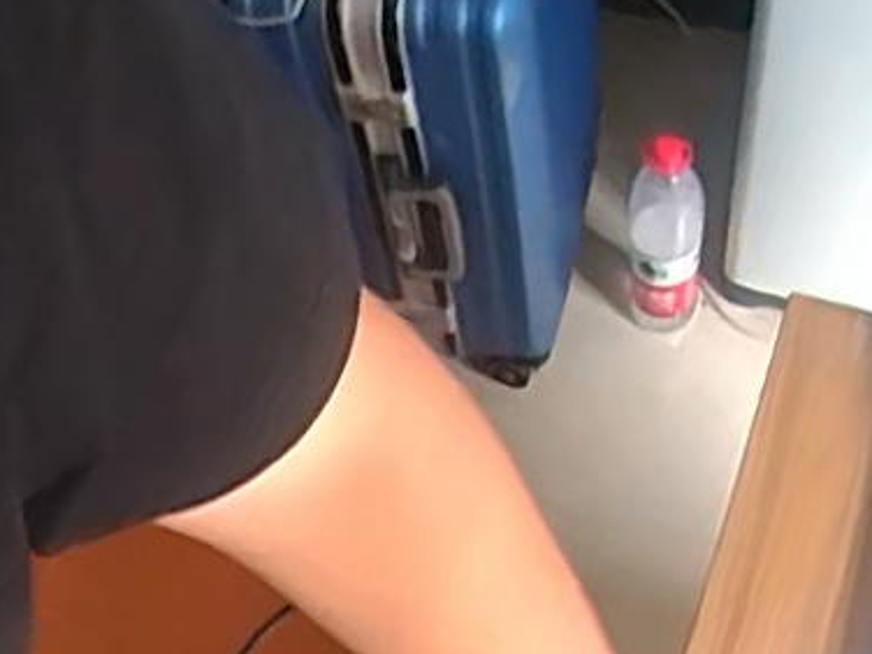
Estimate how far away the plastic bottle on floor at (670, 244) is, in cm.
165.1
